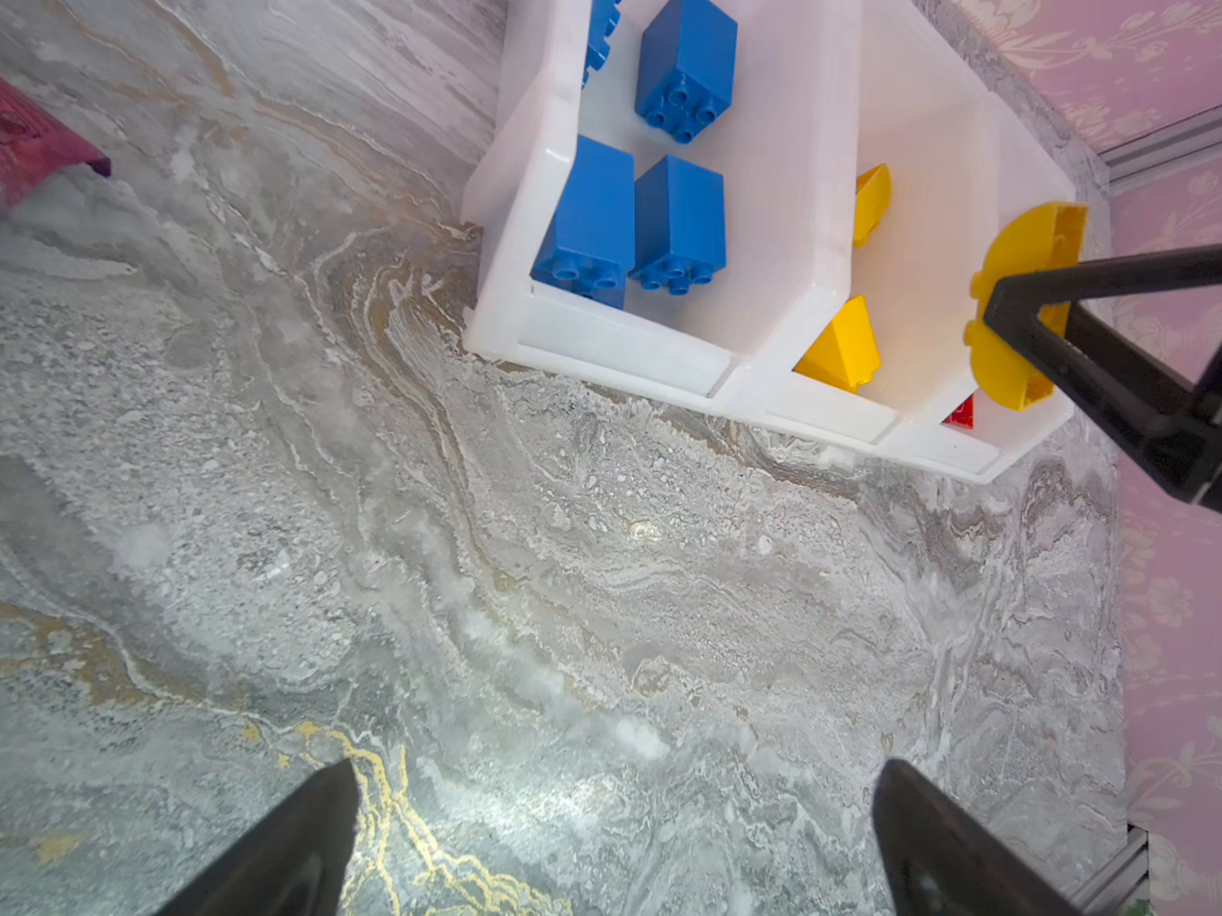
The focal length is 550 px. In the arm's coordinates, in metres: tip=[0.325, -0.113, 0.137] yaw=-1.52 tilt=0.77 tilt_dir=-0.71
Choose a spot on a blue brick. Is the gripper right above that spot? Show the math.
Blue brick: pixel (689, 38)
Going straight down, the gripper lands at: (424, 646)
Error right in the picture ≈ 0.095 m
Error up in the picture ≈ 0.231 m
Picture right, in the arm's axes = (cos(yaw), sin(yaw)) = (cos(-1.52), sin(-1.52)) = (0.051, -0.999)
Picture up, in the arm's axes = (-sin(yaw), cos(yaw)) = (0.999, 0.051)
Move = error right × picture right + error up × picture up = 0.095 × (0.051, -0.999) + 0.231 × (0.999, 0.051) = (0.236, -0.083) m
Target = tip + move = (0.325, -0.113) + (0.236, -0.083) = (0.561, -0.196) m
Distance to move = √(0.236² + (-0.083)²) = 0.250 m
Lined up (within 0.02 m)? 0.250 ≥ 0.02, so no
